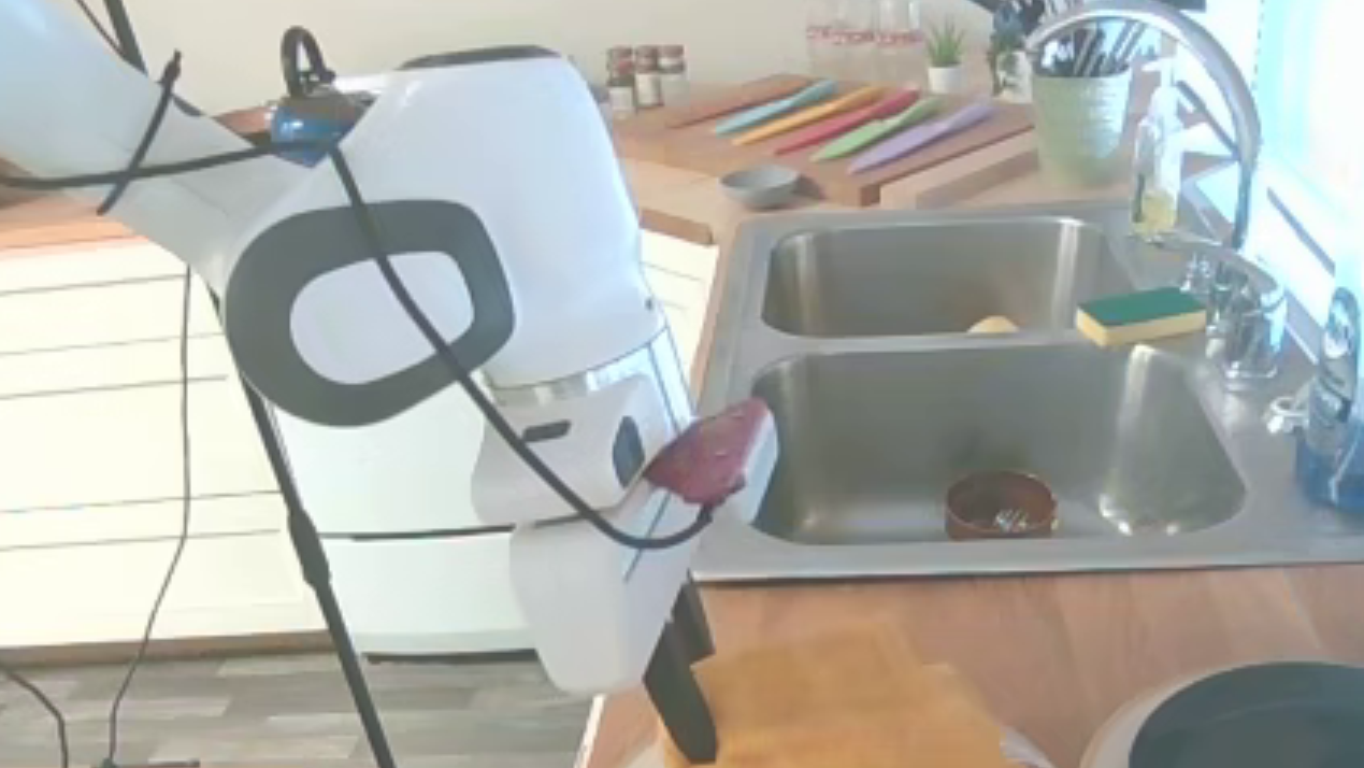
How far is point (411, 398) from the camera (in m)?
0.505
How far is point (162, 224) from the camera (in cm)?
56.1
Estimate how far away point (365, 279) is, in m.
0.476
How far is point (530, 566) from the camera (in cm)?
51.9
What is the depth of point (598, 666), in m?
0.527
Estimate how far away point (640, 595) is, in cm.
55.4
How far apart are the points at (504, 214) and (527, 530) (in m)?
0.127
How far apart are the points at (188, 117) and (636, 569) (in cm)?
27.8
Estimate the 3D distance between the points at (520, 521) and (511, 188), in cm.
13.1
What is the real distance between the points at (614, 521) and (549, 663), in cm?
6.8
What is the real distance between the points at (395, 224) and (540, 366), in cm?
8.4
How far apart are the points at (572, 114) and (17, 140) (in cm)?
23.2
